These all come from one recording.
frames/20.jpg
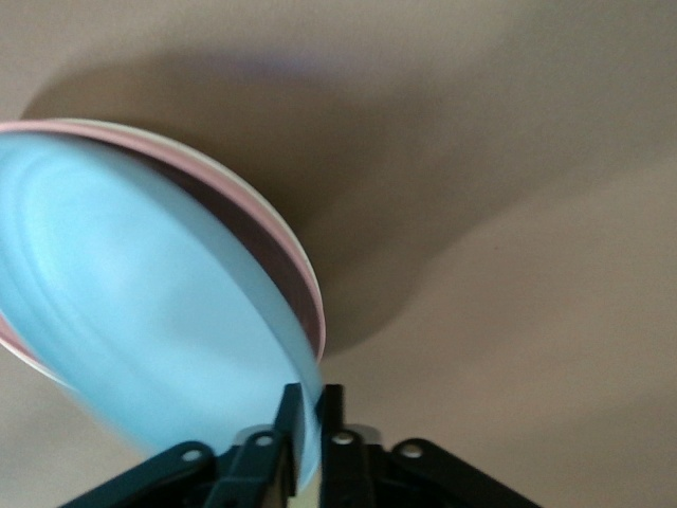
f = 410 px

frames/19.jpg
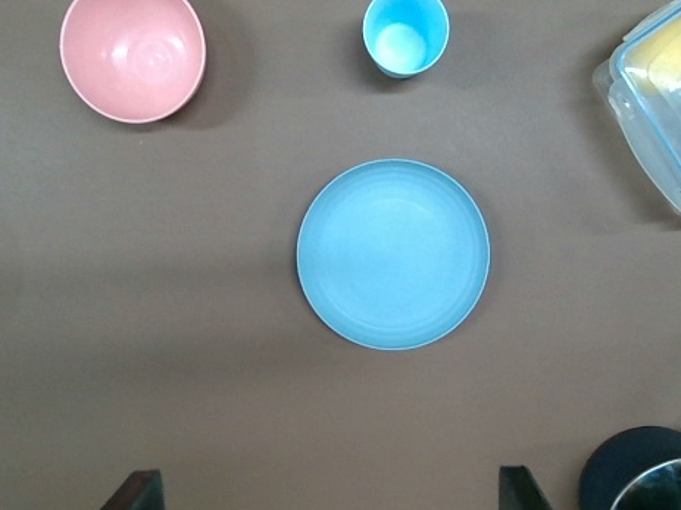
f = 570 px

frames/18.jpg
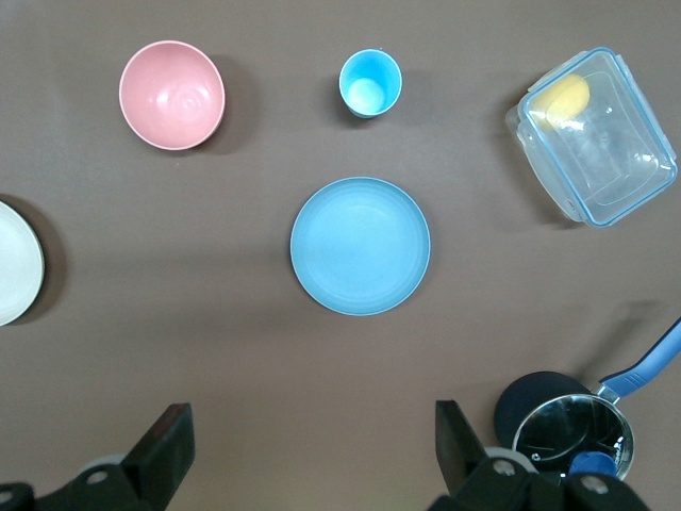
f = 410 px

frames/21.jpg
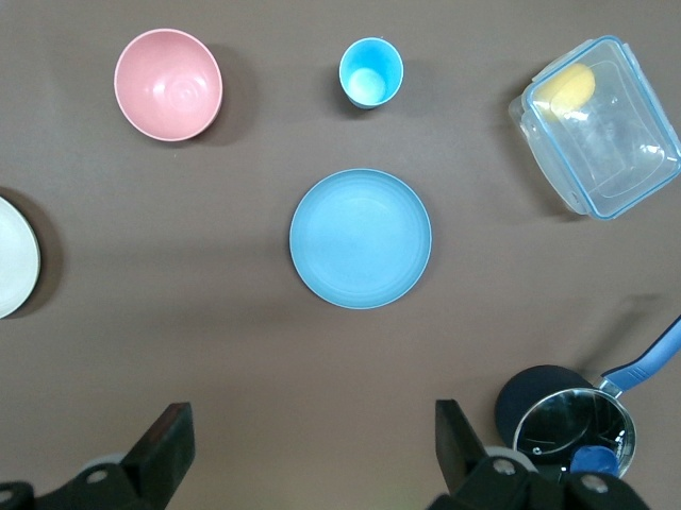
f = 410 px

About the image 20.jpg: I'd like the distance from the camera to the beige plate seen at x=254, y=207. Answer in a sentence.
The range from the camera to the beige plate seen at x=254, y=207 is 6.0 inches.

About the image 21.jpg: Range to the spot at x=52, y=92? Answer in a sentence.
Looking through the camera, the spot at x=52, y=92 is about 22.0 inches away.

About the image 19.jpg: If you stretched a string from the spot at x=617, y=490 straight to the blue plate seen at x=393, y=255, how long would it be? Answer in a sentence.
A string stretched from the spot at x=617, y=490 to the blue plate seen at x=393, y=255 would measure 13.0 inches.

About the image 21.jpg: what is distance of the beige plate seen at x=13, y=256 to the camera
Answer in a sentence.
The beige plate seen at x=13, y=256 appears at a camera distance of 22.8 inches.

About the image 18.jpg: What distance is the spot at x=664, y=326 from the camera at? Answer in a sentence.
Judging by eye, the spot at x=664, y=326 is 24.5 inches from the camera.

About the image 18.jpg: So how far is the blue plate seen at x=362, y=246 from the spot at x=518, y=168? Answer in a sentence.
distance from the blue plate seen at x=362, y=246 to the spot at x=518, y=168 is roughly 9.8 inches

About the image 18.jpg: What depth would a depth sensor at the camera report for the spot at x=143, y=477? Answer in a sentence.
From where the picture was taken, the spot at x=143, y=477 is about 4.5 inches away.

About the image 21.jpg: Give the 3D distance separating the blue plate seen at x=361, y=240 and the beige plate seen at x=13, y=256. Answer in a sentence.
The vector from the blue plate seen at x=361, y=240 to the beige plate seen at x=13, y=256 has a length of 19.5 inches.

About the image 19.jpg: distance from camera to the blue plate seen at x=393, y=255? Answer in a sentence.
From the lens, the blue plate seen at x=393, y=255 is about 23.5 inches away.

